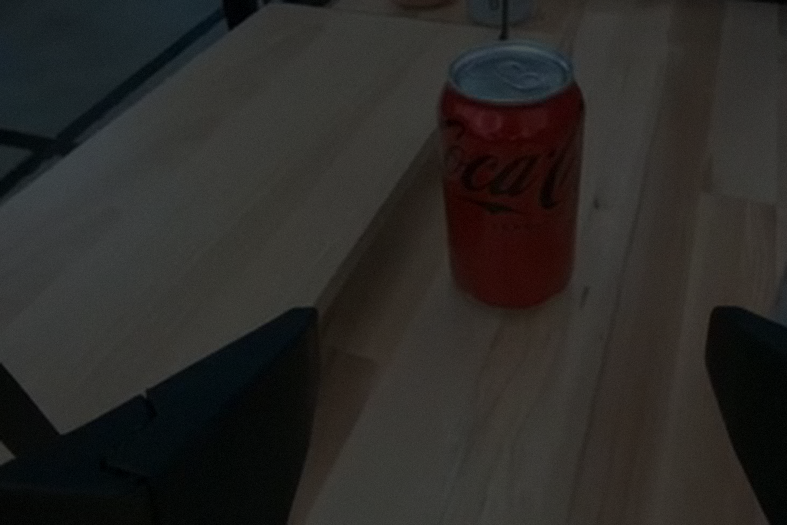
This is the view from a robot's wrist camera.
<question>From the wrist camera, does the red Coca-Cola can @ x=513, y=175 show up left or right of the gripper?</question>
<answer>right</answer>
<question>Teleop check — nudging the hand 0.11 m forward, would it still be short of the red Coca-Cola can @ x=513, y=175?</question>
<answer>yes</answer>
